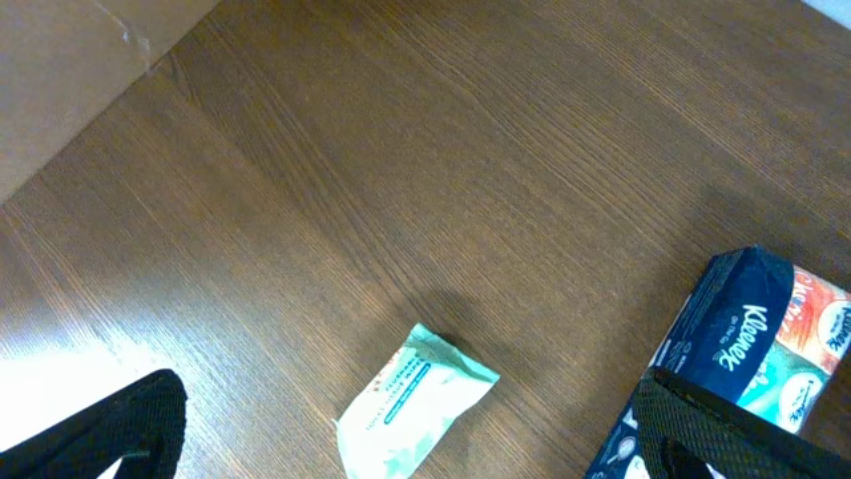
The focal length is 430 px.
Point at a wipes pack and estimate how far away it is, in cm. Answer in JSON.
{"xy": [430, 383], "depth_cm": 28.8}
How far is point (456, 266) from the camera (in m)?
0.35
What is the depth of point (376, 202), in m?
0.37
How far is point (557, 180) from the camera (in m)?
0.35
